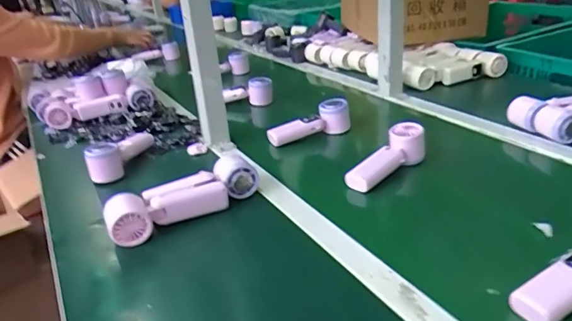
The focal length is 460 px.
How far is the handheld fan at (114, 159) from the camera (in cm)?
87.9
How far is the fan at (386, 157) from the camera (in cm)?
75.2
